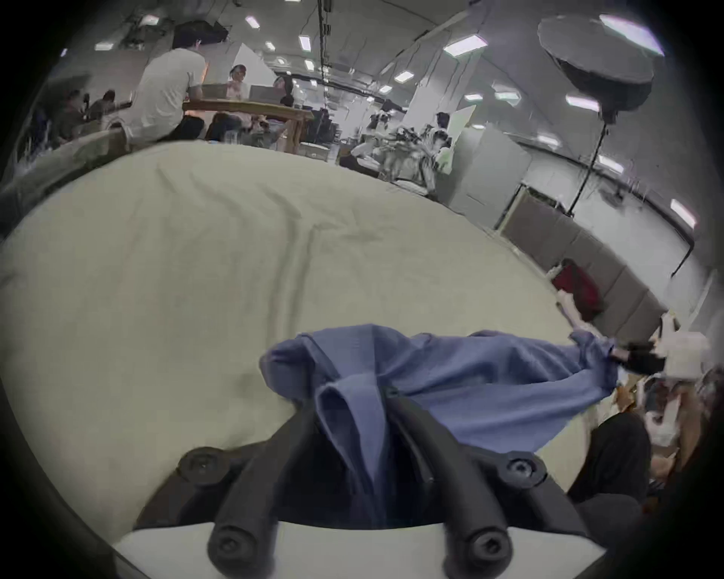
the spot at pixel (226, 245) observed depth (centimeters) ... 19.0
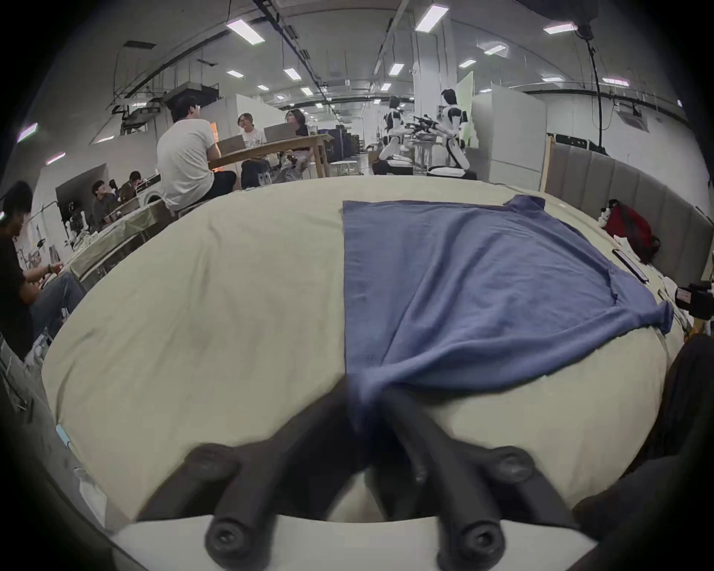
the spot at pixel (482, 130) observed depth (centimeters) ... 232.3
